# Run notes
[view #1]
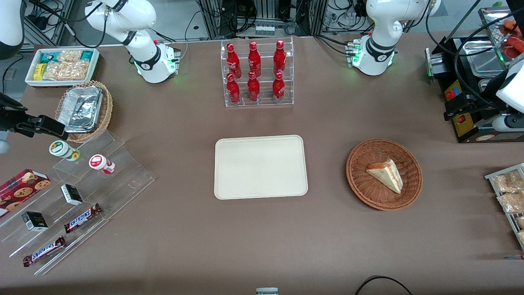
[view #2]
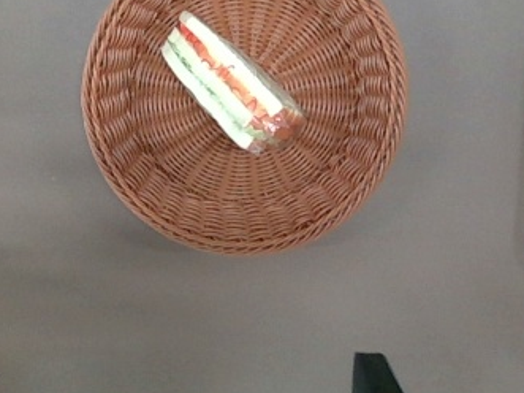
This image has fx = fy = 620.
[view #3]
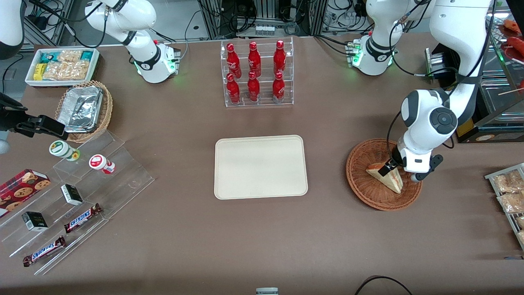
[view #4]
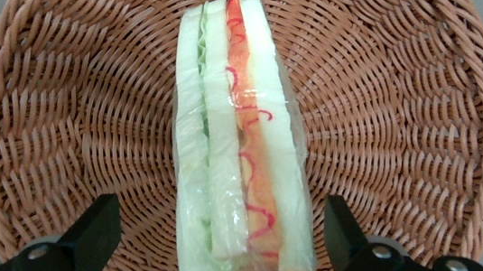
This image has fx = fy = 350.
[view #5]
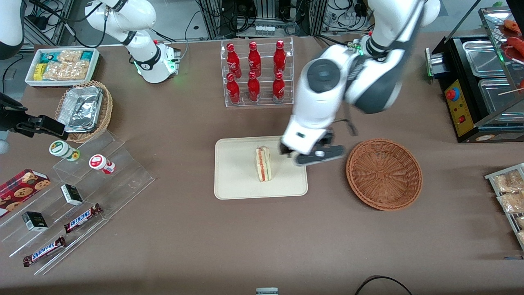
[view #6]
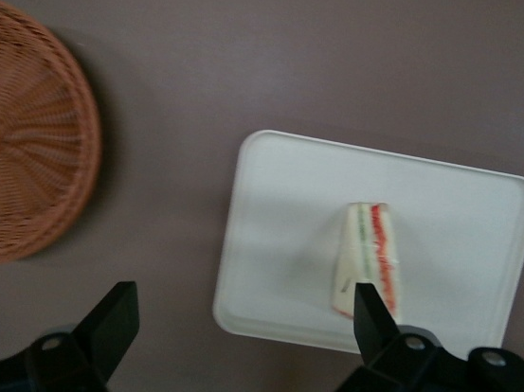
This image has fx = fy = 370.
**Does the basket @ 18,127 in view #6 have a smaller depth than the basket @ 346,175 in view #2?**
yep

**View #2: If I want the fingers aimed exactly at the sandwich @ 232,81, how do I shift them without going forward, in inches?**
0.9 in right, 2.5 in up

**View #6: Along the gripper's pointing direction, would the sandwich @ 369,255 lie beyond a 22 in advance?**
nope

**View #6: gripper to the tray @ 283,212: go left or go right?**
right

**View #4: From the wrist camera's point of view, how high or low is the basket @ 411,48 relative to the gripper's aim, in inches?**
2.7 in up

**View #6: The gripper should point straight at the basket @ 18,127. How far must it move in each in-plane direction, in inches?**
11.5 in left, 2.2 in up

